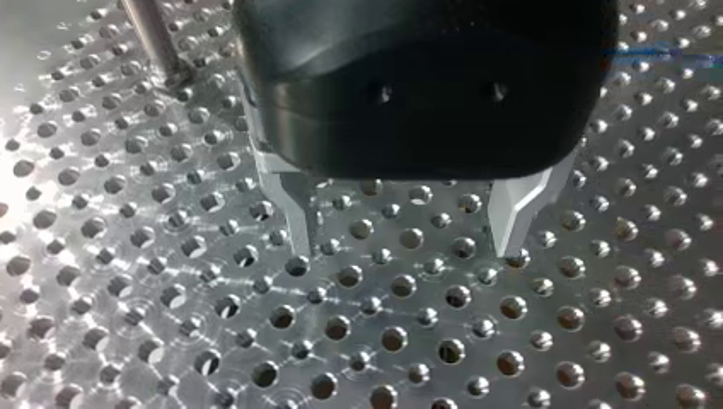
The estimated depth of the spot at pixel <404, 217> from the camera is 8.0 in.
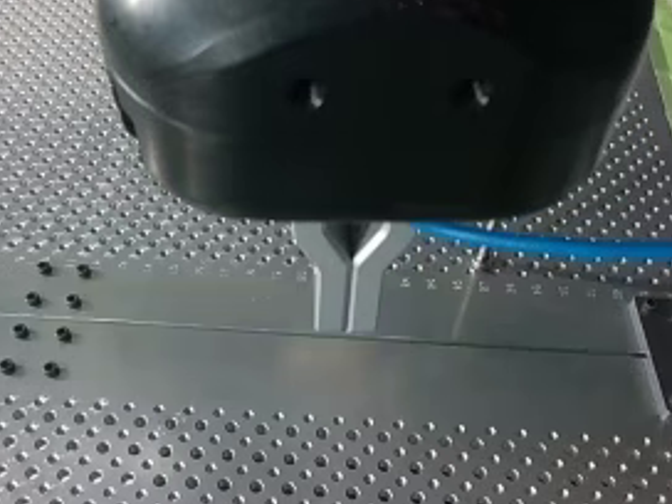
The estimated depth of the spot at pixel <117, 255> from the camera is 22.8 in.
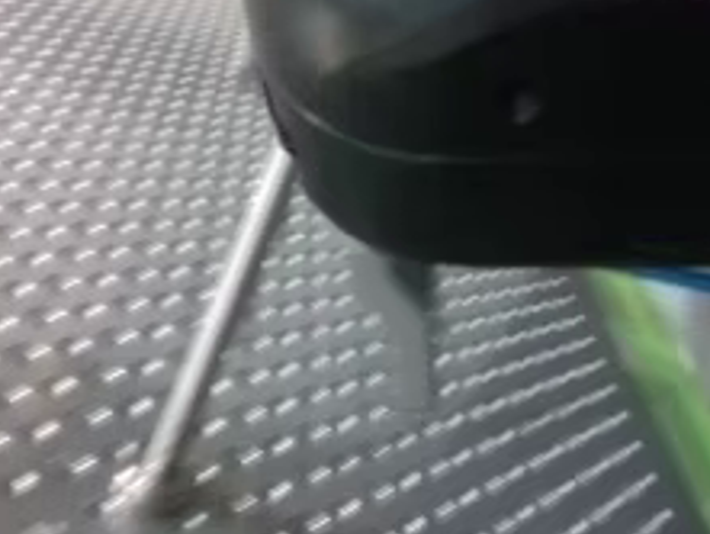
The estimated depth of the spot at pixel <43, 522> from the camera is 8.9 in.
